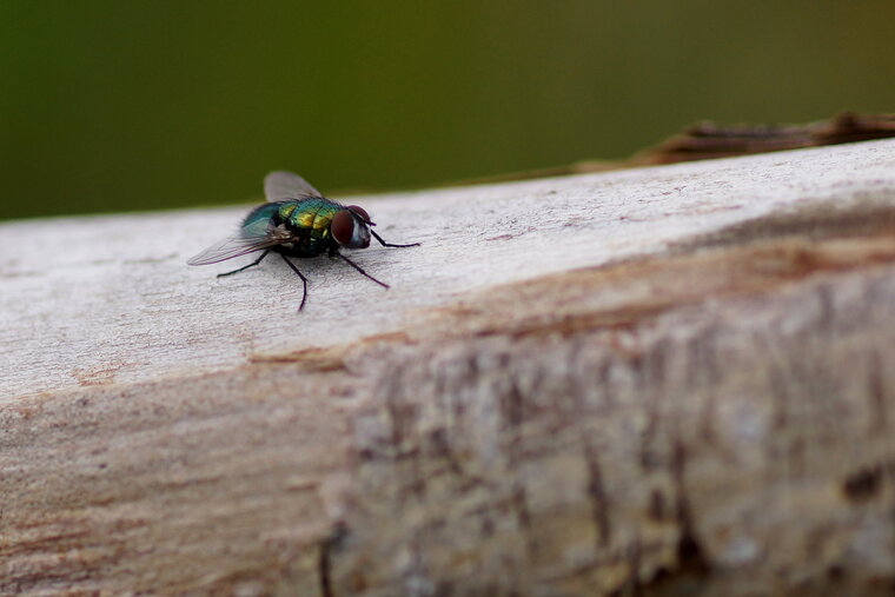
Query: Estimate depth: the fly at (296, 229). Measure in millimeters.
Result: The depth is 78 mm.
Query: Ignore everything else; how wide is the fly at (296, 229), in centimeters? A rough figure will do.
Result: Somewhere near 1 cm.
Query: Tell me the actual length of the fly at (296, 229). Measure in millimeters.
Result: Estimated 15 mm.
